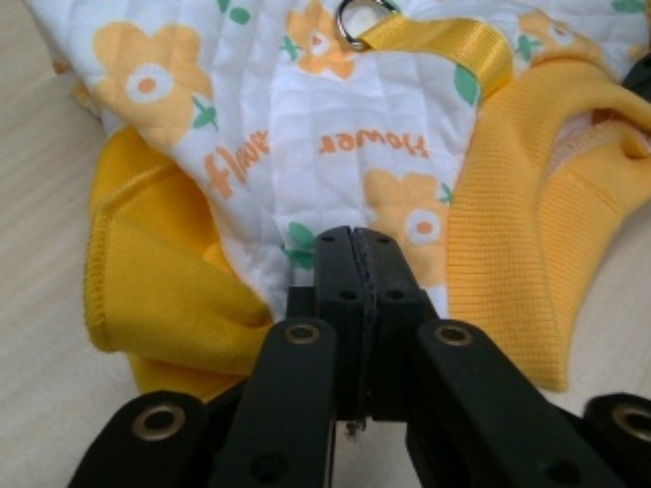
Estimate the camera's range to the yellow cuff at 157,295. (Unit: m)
0.082
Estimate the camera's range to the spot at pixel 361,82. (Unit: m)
0.125
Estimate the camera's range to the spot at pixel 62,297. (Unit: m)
0.118
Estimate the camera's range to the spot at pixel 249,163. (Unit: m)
0.102
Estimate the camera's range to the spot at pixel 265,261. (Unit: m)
0.099
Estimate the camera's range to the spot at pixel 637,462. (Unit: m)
0.052
